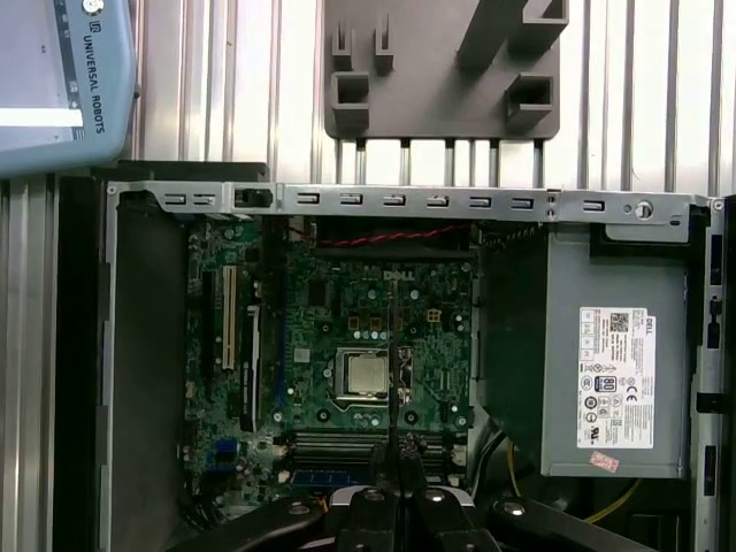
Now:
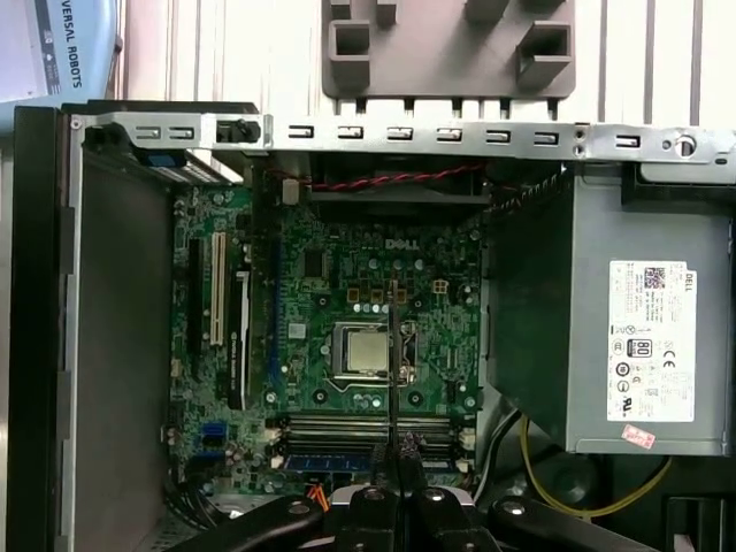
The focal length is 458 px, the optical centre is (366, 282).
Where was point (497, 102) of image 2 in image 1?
[487, 142]
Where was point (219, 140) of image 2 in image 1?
[236, 206]
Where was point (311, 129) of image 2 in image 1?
[317, 196]
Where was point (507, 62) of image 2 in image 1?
[496, 105]
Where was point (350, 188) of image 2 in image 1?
[351, 244]
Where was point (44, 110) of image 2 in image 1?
[85, 180]
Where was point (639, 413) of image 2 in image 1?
[606, 441]
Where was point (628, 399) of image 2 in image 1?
[595, 429]
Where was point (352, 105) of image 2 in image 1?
[352, 144]
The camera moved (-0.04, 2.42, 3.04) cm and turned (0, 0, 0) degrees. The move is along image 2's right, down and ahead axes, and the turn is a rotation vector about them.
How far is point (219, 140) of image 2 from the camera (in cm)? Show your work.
Same point in image 1: (236, 206)
Lens distortion: small
Corrected for the turn = (236, 206) rotated by (0, 0, 0) degrees = (236, 206)
Parallax in y = 206 - 140 = 66 px
Pixels from centre = 206 - 282 = -76 px
Depth = (focal length * move down - pixels from centre * move ahead) / parallax = (458 * 2.42 - (-76) * 3.04) / 66 = (1108.36 - (-231.04)) / 66 = 1339.4 / 66 = 20.3 cm
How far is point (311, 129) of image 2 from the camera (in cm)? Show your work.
Same point in image 1: (317, 196)
Lens distortion: small
Corrected for the turn = (317, 196) rotated by (0, 0, 0) degrees = (317, 196)
Parallax in y = 196 - 129 = 67 px
Pixels from centre = 196 - 282 = -86 px
Depth = (focal length * move down - pixels from centre * move ahead) / parallax = (458 * 2.42 - (-86) * 3.04) / 67 = (1108.36 - (-261.44)) / 67 = 1369.8 / 67 = 20.4 cm
